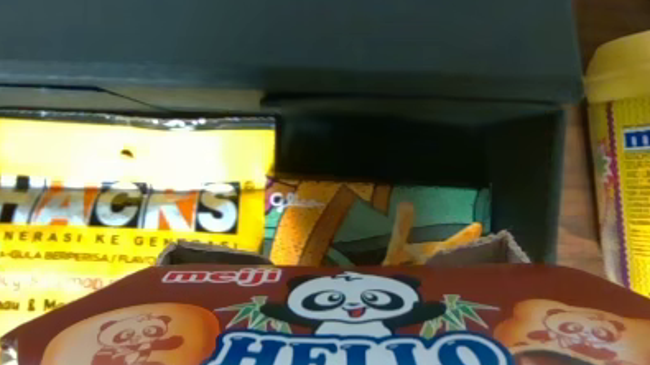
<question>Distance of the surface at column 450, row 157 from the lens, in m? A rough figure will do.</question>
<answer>0.19 m.</answer>
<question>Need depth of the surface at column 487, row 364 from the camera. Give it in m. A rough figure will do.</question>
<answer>0.06 m.</answer>
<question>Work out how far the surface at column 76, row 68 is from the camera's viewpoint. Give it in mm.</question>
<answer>133 mm.</answer>
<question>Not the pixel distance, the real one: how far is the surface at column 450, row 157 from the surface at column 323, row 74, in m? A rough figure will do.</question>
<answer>0.08 m.</answer>
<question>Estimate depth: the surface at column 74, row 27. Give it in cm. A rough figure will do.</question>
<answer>14 cm.</answer>
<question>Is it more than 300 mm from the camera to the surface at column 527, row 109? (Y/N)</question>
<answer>N.</answer>
